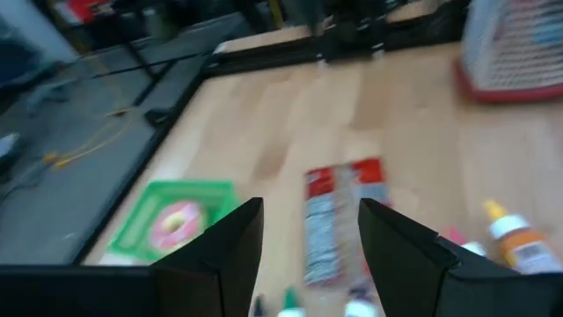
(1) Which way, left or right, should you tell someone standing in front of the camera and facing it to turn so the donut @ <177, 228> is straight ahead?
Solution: Right.
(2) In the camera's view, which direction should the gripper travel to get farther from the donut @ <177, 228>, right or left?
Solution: Right.
